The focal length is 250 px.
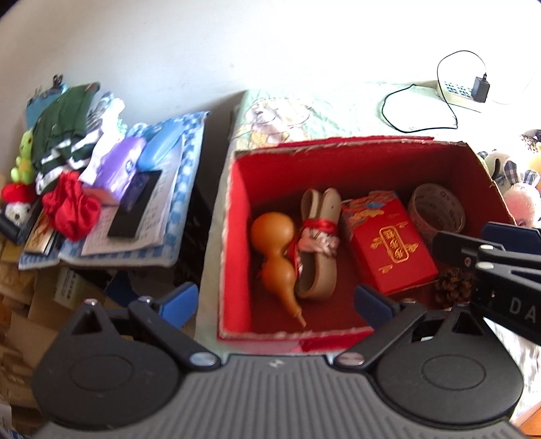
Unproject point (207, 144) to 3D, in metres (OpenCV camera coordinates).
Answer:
(-0.233, -0.262, 0.770)

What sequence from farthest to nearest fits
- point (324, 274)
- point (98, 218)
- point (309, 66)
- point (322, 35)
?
point (309, 66) → point (322, 35) → point (98, 218) → point (324, 274)

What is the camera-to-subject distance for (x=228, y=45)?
1.650 ft

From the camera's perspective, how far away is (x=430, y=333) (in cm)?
7.8

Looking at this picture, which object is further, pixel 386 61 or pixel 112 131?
pixel 386 61

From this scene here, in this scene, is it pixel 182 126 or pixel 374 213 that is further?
pixel 182 126

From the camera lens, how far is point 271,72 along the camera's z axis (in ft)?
1.875

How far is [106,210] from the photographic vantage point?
0.439 m

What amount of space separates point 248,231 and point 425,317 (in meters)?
0.250

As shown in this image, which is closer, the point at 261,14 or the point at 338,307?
the point at 338,307

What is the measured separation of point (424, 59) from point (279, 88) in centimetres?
42.0

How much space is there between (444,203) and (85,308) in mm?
391

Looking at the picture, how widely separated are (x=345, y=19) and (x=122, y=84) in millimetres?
635

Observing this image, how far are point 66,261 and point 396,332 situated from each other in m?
0.571

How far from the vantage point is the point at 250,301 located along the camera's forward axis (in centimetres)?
27.1

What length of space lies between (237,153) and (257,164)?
0.026 meters

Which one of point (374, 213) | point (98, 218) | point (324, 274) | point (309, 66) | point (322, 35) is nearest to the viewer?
point (324, 274)

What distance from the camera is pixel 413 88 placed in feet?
1.818

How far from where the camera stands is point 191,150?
0.501 meters

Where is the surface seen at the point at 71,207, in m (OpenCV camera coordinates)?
(-0.429, -0.034, 0.391)

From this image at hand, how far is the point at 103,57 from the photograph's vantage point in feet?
1.517

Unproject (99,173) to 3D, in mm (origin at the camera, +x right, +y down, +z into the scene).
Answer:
(-362, -103, 408)

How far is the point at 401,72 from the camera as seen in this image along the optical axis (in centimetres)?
53.9
